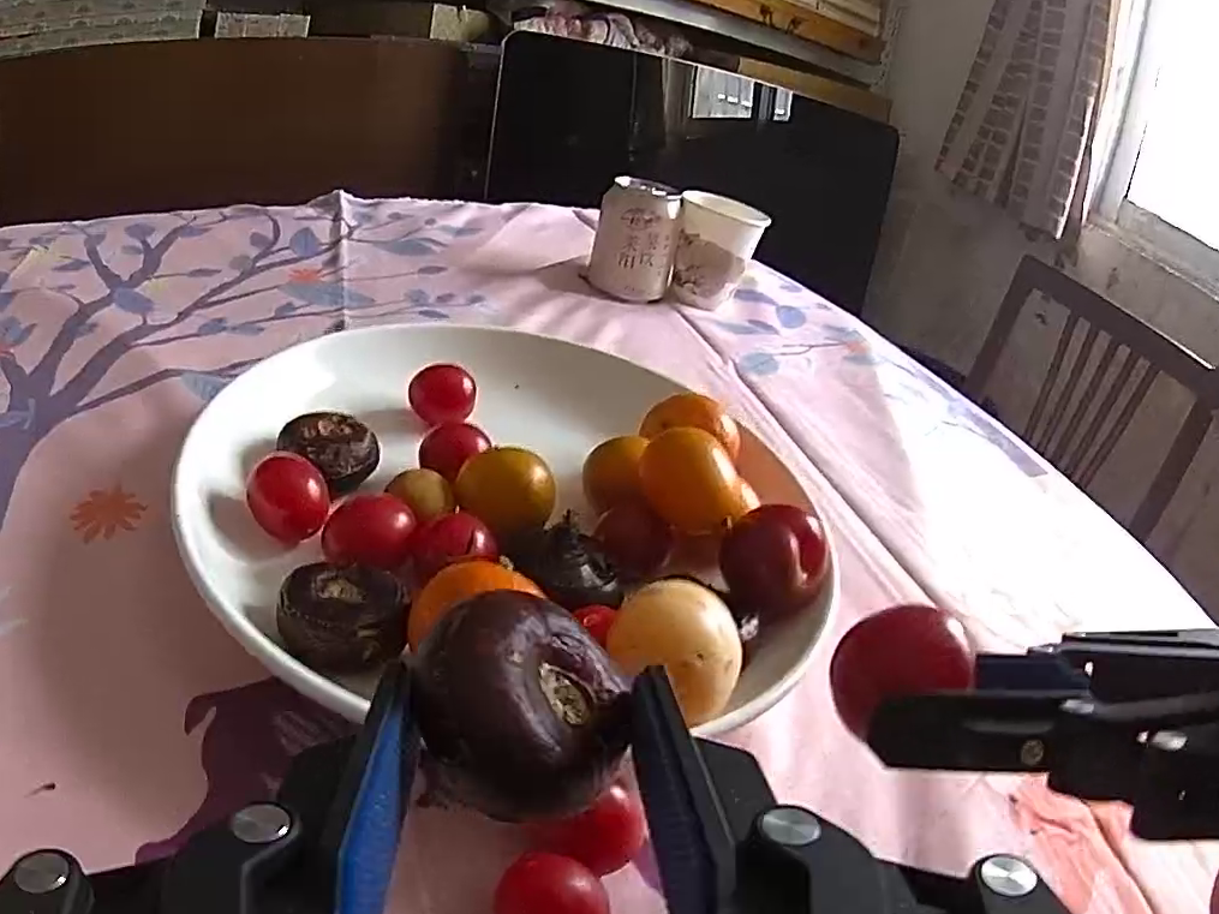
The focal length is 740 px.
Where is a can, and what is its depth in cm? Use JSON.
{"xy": [635, 238], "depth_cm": 53.1}
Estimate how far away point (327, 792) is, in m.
0.087
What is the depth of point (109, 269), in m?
0.464
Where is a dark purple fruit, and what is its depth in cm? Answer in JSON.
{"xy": [520, 718], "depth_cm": 10.9}
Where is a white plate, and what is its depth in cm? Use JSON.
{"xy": [533, 382], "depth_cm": 38.3}
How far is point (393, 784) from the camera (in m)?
0.100
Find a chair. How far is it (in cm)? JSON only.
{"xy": [1086, 400], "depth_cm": 77.9}
